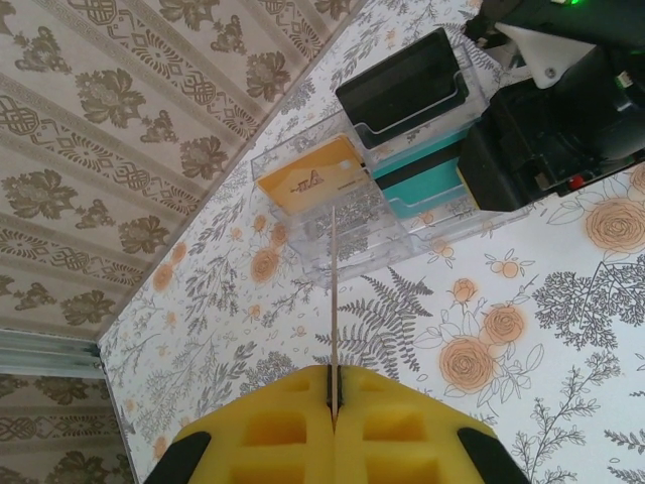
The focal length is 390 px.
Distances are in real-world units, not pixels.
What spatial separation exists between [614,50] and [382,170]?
0.475 ft

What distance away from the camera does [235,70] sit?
19.61 inches

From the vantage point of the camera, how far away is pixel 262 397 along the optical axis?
2.98 inches

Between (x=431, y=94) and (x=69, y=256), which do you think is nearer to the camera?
(x=431, y=94)

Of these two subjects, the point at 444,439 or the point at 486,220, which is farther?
the point at 486,220

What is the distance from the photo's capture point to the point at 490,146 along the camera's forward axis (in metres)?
0.24

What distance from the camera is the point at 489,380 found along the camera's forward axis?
288mm

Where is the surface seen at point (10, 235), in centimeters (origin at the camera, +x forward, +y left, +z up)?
(46.1, 37.4, 0.9)

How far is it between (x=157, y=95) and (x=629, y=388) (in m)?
0.52

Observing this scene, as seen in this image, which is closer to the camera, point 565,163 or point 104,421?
point 565,163

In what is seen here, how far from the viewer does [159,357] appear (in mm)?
489

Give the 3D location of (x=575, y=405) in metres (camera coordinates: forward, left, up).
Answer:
(0.255, -0.164, -0.107)

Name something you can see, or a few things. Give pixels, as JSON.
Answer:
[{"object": "clear tray", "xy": [388, 237]}, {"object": "credit card", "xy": [333, 292]}]

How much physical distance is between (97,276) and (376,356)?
43.2 cm

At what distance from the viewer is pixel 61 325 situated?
0.57 meters

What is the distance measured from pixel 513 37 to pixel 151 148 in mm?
428

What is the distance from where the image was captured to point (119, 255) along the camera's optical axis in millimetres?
558

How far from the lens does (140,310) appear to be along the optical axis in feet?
1.78
